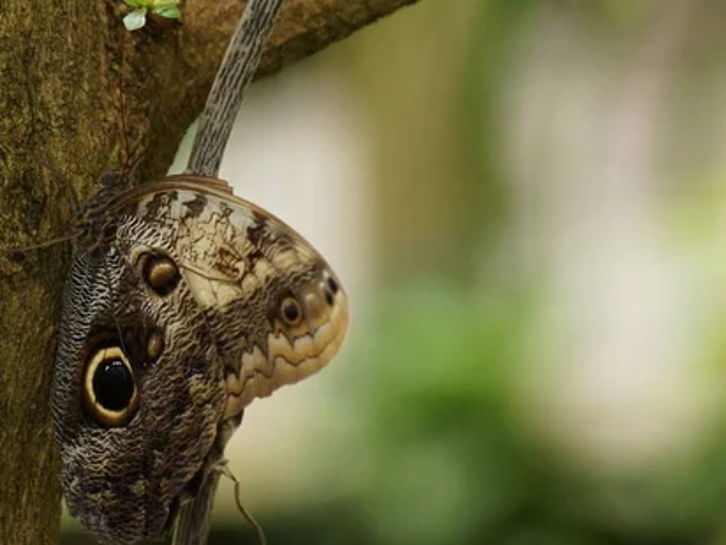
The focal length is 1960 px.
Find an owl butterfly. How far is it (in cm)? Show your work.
Pixel: (175, 341)
Edges: (83, 524), (245, 203)
Size in the image = √((245 - 83)² + (524 - 203)²) = 360 px
Real size ≈ 8.3 cm
Distance = focal length × real size / size in the image = 1960 × 8.3 / 360 = 45.2 cm
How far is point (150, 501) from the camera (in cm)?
44.7
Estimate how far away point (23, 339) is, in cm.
43.9
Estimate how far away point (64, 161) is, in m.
0.439
